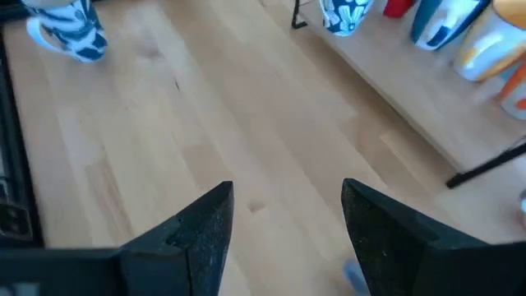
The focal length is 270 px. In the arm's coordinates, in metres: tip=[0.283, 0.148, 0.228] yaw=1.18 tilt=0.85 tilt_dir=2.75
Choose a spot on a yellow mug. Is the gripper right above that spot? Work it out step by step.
Yellow mug: at (494, 46)
Where the gripper would land: (269, 258)
Offset right in the picture ≈ 0.312 m
Offset up in the picture ≈ 0.265 m
Picture right, in the arm's axes = (cos(yaw), sin(yaw)) = (cos(1.18), sin(1.18)) = (0.381, 0.925)
Picture up, in the arm's axes = (-sin(yaw), cos(yaw)) = (-0.925, 0.381)
Move = offset right × picture right + offset up × picture up = 0.312 × (0.381, 0.925) + 0.265 × (-0.925, 0.381) = (-0.126, 0.390) m
Goal = tip + move = (0.283, 0.148) + (-0.126, 0.390) = (0.157, 0.538) m
Length of the move = √((-0.126)² + 0.390²) = 0.410 m
Lined up (within 0.02 m)? 0.410 ≥ 0.02, so no
